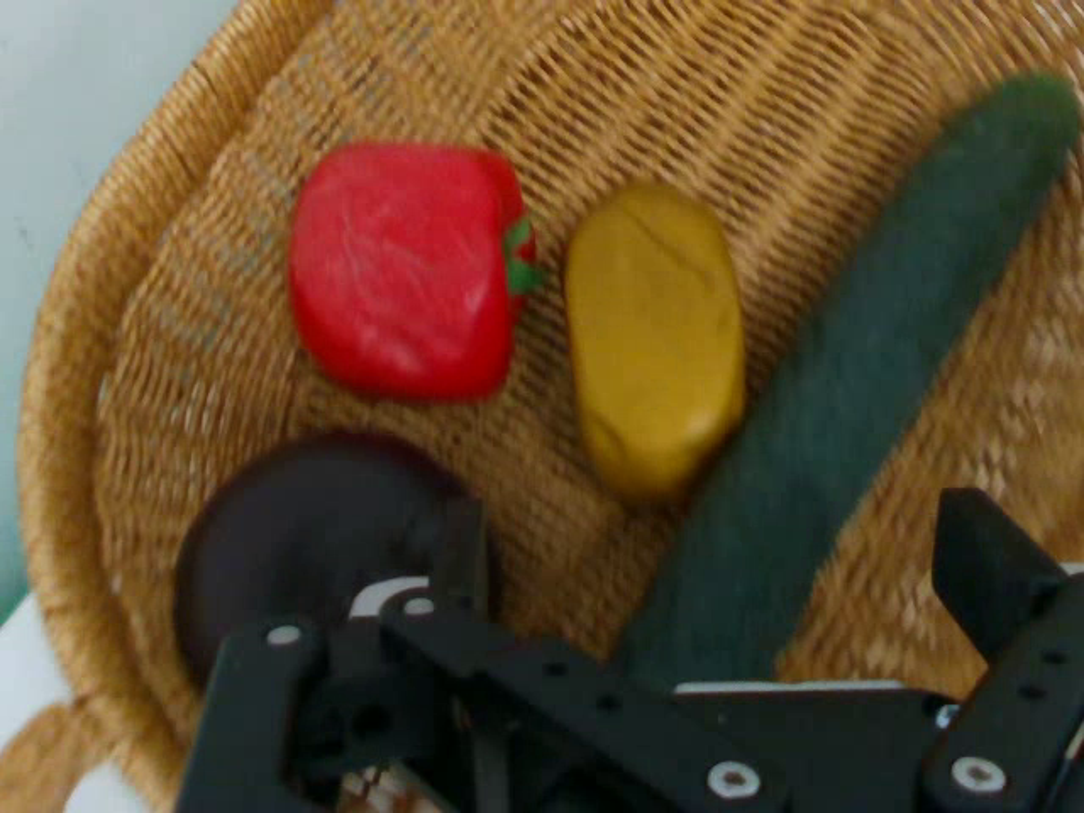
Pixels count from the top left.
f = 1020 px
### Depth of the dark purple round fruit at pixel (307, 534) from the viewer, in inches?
approximately 9.8in

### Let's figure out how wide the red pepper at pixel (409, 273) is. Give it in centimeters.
approximately 7.1cm

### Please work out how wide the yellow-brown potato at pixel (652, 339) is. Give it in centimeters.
approximately 4.7cm

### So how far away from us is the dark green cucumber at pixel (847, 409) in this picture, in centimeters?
approximately 27.6cm

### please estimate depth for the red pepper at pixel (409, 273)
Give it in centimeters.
approximately 26.9cm

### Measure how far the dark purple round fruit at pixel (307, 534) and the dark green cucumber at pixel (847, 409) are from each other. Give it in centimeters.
approximately 14.5cm

